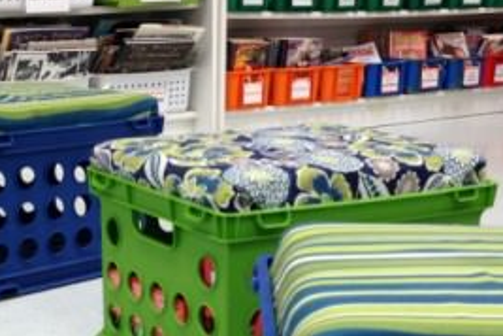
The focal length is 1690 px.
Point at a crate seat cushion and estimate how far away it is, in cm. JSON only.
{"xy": [289, 165], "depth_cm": 198.0}
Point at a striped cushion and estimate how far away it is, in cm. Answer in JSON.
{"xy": [2, 106], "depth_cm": 236.9}
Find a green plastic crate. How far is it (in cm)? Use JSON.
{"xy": [211, 289], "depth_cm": 197.0}
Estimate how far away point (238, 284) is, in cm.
194.7
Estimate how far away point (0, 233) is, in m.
2.418
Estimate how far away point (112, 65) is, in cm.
340.3
